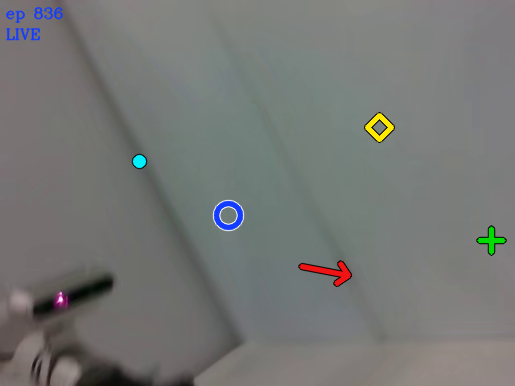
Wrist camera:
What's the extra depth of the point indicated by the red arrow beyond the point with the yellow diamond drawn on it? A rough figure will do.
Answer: 0.13 meters.
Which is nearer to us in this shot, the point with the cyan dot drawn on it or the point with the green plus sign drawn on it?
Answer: The point with the green plus sign drawn on it.
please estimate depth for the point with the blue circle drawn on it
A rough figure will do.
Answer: 0.91 meters.
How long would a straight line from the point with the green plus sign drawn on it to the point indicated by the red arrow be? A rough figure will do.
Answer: 0.23 meters.
